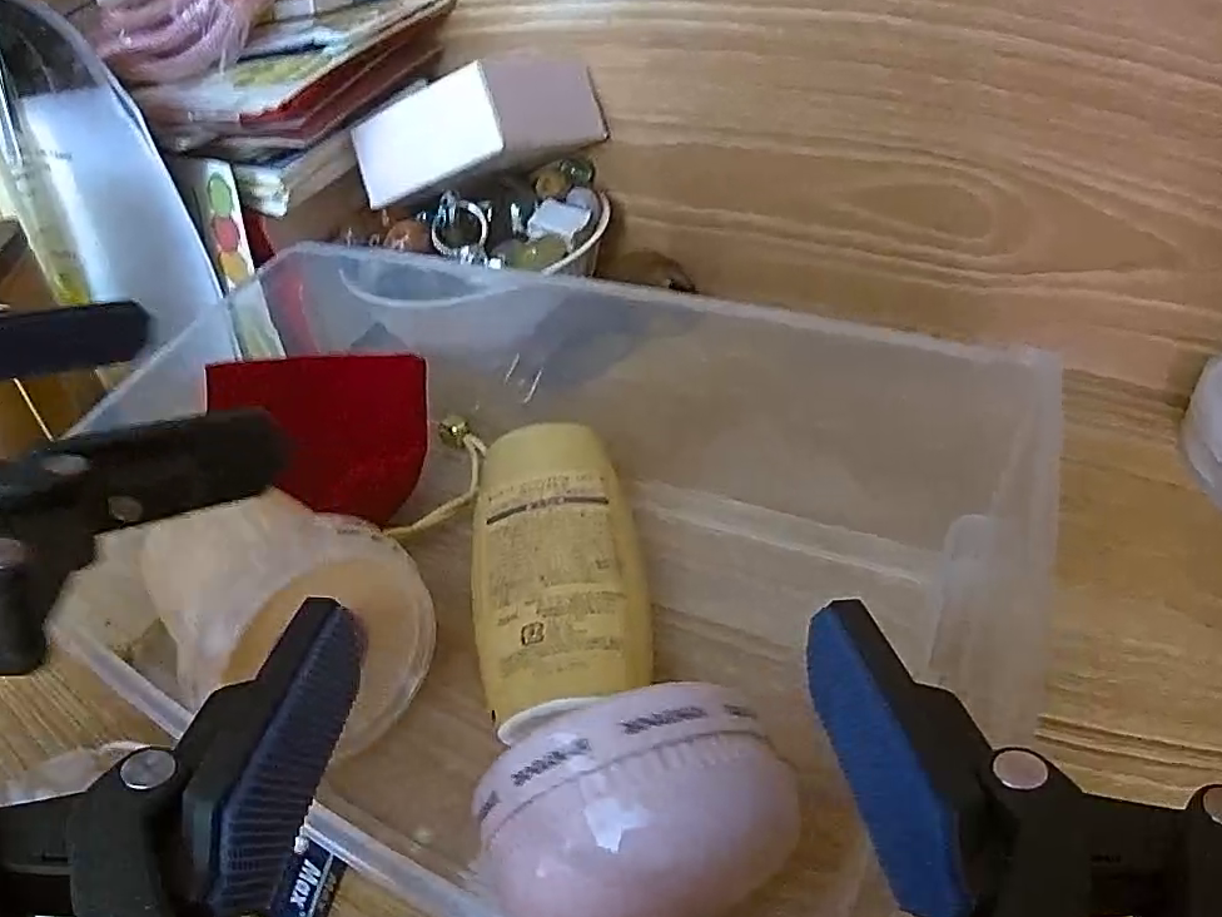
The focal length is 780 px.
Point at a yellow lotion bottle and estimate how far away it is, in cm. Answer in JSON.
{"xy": [560, 565], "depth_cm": 20.1}
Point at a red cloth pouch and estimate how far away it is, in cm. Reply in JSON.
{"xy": [328, 421], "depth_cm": 25.0}
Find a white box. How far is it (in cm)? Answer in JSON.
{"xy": [472, 133], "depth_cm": 25.3}
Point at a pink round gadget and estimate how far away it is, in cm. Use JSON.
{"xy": [635, 822], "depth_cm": 11.5}
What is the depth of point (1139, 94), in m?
0.193
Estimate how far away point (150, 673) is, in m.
0.220
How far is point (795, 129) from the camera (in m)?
0.270
